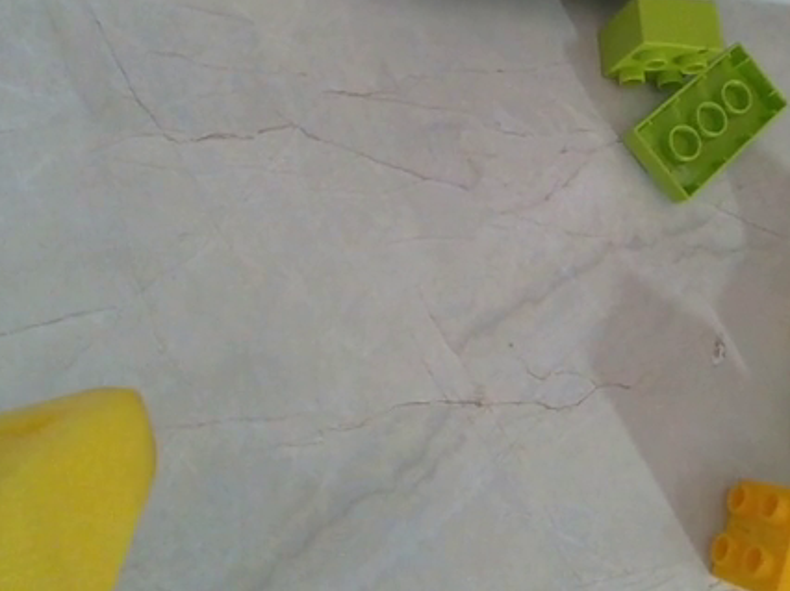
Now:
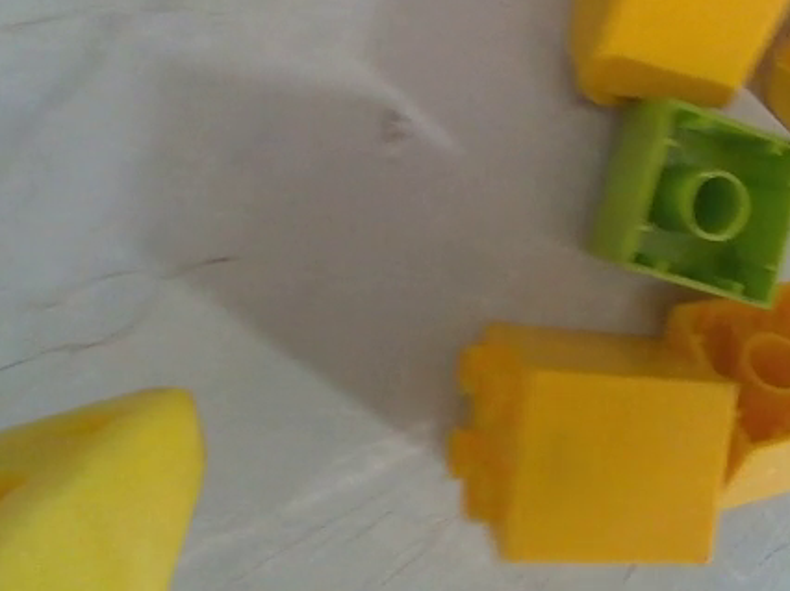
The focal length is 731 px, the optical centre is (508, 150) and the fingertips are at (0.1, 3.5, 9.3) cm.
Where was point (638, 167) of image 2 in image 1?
out of view
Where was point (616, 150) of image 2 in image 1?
out of view
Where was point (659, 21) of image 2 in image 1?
out of view
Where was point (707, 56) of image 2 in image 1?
out of view
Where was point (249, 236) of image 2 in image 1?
[639, 379]
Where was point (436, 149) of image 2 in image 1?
[736, 367]
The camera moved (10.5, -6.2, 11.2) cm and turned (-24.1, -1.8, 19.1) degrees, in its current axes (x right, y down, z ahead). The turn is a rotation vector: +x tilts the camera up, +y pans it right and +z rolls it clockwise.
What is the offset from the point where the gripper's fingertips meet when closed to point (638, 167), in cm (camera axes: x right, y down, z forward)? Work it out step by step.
Match in image 1: out of view, so can't triangulate
Depth by eye: about 13.5 cm
Right of the camera = (x - centre x) * depth / focal length = (638 - 508) * 13.5 / 731 = 2.4 cm
Down from the camera = (y - centre y) * depth / focal length = (167 - 150) * 13.5 / 731 = 0.3 cm
Offset = (right, down, depth) - fingertips = (2.4, 0.3, 13.5) - (0.1, 3.5, 9.3) = (2.3, -3.2, 4.2) cm
Is that point where the fingertips would close? no
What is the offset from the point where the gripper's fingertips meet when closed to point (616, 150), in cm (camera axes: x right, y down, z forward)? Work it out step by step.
Match in image 1: out of view, so can't triangulate
Depth by eye: about 14.6 cm
Right of the camera = (x - centre x) * depth / focal length = (616 - 508) * 14.6 / 731 = 2.2 cm
Down from the camera = (y - centre y) * depth / focal length = (150 - 150) * 14.6 / 731 = 0.0 cm
Offset = (right, down, depth) - fingertips = (2.2, 0.0, 14.6) - (0.1, 3.5, 9.3) = (2.1, -3.5, 5.3) cm
Is that point where the fingertips would close? no
